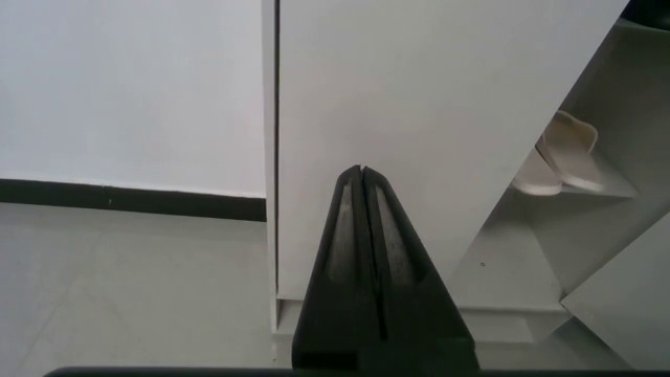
What's farther from the viewpoint: the white slippers at (561, 157) or the spot at (484, 114)? The white slippers at (561, 157).
What is the depth value of the spot at (425, 27)? A rough figure will do. About 27 cm.
Distance from camera to the spot at (153, 350): does it exceed 40 cm? Reply YES or NO. YES.
